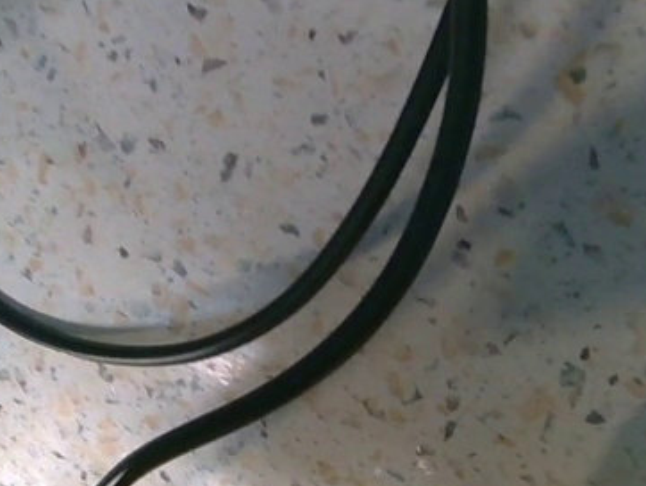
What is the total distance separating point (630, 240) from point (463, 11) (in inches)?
1.35

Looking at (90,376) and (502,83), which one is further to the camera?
(90,376)

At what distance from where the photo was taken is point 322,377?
0.332ft

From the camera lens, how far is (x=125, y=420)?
115 mm

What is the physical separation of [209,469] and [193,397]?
12 millimetres

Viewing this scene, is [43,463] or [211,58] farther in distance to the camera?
[43,463]

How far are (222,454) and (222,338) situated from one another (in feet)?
0.065

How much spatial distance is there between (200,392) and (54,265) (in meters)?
0.032

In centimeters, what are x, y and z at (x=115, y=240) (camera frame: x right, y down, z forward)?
(-3.3, 0.0, 10.9)

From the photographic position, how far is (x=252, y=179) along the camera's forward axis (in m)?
0.100

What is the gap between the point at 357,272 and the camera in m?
0.098

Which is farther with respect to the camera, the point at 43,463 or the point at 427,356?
the point at 43,463

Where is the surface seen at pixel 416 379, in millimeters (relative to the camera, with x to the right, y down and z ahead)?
(13, 19, 98)

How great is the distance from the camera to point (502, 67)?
88mm

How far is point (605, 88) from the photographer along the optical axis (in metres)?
0.084

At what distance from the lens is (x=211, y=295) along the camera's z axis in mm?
106

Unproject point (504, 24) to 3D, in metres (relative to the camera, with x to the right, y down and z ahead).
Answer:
(0.022, -0.027, 0.087)

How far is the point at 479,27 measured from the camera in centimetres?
8.5

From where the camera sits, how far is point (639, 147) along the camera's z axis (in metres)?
0.084

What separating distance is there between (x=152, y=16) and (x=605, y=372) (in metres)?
0.079

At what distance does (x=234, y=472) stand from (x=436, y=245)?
4.9 centimetres
